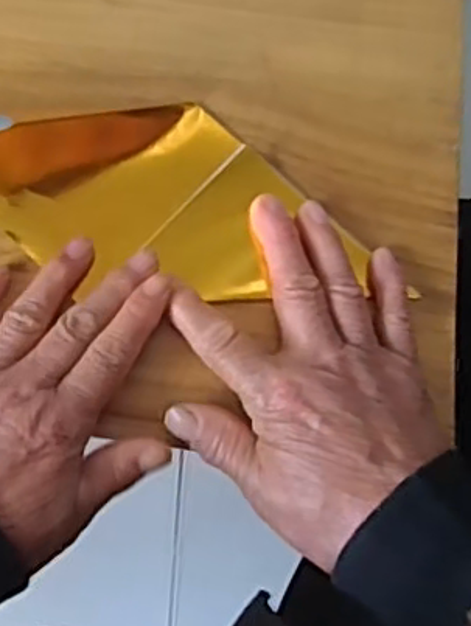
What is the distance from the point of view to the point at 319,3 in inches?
17.08

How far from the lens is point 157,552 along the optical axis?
2.700ft

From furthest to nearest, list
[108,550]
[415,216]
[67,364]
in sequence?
1. [108,550]
2. [415,216]
3. [67,364]

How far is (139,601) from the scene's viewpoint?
0.817 m

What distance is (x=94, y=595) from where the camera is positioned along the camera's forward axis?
0.807 meters

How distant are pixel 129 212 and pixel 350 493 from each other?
16.0 cm

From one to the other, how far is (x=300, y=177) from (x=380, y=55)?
0.079 meters

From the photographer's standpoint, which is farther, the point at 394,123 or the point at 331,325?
the point at 394,123

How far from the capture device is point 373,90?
0.425m

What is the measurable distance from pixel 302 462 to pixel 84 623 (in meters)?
0.519

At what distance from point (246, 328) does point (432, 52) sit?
17.0 centimetres

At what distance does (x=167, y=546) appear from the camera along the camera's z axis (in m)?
0.825

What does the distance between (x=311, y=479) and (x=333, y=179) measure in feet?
0.468

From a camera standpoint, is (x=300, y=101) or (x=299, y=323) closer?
(x=299, y=323)

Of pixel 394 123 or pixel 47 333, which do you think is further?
pixel 394 123

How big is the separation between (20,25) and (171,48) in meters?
0.078

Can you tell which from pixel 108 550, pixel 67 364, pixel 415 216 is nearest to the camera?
pixel 67 364

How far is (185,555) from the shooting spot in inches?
32.51

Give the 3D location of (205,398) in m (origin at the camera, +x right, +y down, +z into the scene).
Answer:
(-0.013, 0.036, 0.387)

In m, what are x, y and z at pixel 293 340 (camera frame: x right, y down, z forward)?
(0.024, 0.011, 0.380)

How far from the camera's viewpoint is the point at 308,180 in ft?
1.360

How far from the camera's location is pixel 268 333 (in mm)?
397

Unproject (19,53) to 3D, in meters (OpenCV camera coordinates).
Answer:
(-0.108, -0.129, 0.413)
